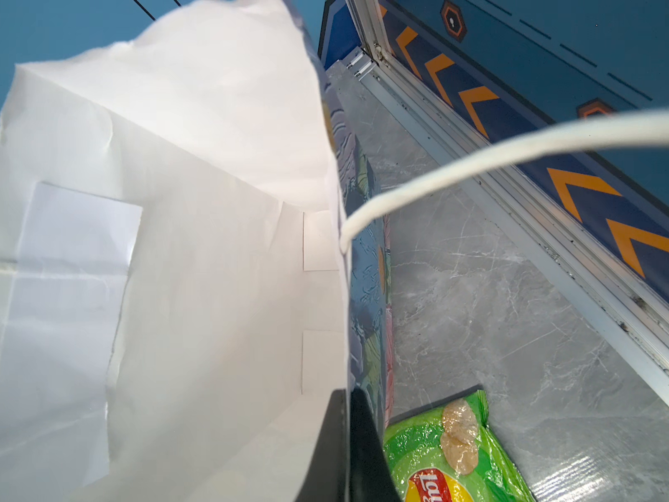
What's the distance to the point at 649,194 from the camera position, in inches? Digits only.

9.1

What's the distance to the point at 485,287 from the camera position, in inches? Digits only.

13.2

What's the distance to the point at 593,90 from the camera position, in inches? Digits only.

8.6

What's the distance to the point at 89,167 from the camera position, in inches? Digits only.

4.9

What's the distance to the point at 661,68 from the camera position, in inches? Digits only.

6.6

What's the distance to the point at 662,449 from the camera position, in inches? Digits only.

9.7

